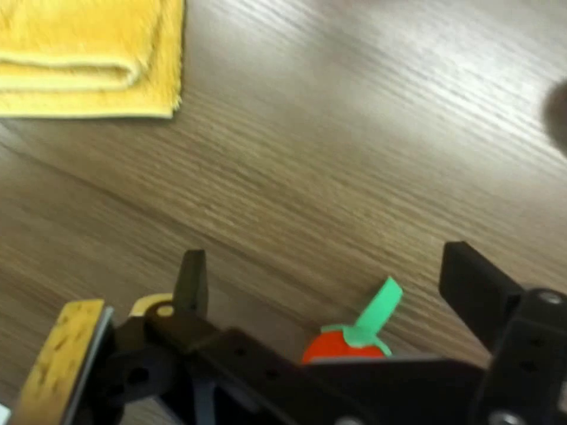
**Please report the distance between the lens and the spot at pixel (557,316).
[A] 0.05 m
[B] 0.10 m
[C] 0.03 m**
[B] 0.10 m

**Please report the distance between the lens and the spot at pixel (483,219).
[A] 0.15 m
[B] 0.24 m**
[B] 0.24 m

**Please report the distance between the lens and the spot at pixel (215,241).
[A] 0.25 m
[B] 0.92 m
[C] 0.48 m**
[A] 0.25 m

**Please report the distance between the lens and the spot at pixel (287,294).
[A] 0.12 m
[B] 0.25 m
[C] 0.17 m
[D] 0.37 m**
[B] 0.25 m

